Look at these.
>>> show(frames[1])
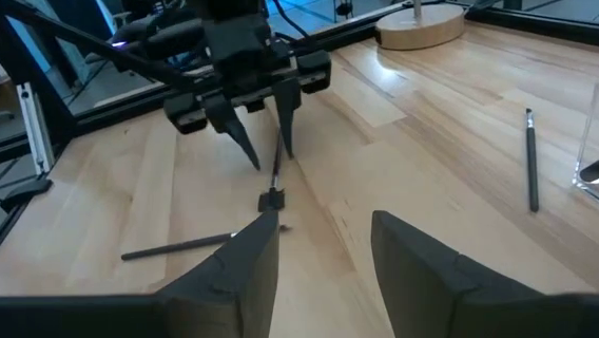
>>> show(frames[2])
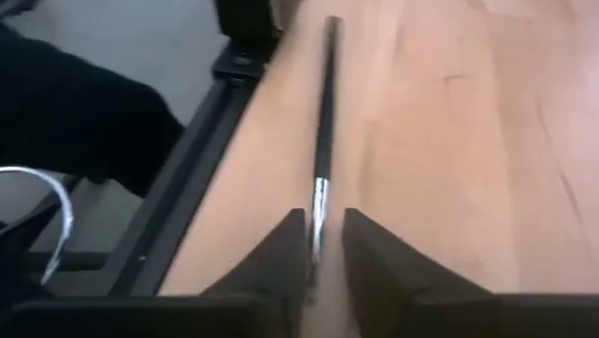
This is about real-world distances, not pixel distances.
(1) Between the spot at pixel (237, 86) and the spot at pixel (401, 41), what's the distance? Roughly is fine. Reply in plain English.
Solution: About 7 centimetres.
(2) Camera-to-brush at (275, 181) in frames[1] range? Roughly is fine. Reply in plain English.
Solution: About 34 centimetres from the camera.
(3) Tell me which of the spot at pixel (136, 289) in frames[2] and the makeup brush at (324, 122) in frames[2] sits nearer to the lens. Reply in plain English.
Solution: That's the spot at pixel (136, 289) in frames[2].
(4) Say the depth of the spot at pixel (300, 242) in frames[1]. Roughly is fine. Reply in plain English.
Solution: It's 27 centimetres away.
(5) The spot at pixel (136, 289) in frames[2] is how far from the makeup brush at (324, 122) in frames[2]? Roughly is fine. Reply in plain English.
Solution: approx 7 centimetres
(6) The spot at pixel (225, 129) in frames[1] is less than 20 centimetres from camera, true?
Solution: No
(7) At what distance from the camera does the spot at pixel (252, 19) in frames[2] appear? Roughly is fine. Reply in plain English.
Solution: That's 13 centimetres.
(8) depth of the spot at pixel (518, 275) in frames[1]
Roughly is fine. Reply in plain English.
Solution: Maybe 20 centimetres.
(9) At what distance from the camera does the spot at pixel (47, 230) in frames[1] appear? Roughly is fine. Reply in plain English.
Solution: Around 37 centimetres.
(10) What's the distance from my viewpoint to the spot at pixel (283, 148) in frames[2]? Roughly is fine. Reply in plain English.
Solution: Looks like 11 centimetres.
